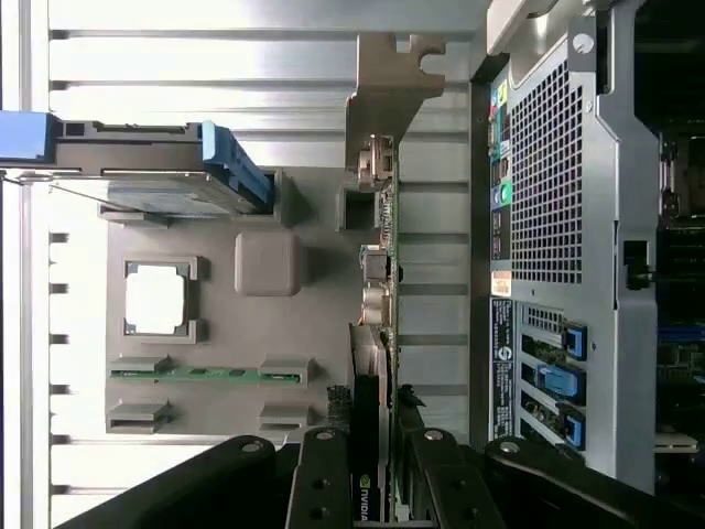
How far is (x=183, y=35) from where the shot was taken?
1.120ft

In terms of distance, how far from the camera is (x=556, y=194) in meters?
0.229

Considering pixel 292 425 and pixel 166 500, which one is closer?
pixel 166 500

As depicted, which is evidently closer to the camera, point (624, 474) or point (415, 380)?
point (624, 474)

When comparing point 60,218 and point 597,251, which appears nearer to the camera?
point 597,251

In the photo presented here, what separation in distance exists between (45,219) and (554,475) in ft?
1.278

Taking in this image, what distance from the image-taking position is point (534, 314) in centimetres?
29.6

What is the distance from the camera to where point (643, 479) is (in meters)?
0.173

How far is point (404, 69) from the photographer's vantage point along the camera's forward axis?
10.7cm

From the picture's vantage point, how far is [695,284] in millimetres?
321

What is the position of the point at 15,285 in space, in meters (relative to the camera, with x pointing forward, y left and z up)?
(0.341, 0.267, -0.013)

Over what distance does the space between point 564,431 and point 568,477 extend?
0.144 meters

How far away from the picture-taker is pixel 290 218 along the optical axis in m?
0.334

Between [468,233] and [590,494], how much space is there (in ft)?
0.898

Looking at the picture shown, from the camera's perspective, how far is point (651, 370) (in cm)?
17.3

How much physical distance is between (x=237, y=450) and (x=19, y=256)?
0.345 metres

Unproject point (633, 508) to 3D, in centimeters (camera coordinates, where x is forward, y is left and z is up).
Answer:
(7.6, -5.0, -4.2)

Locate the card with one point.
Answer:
[372,330]
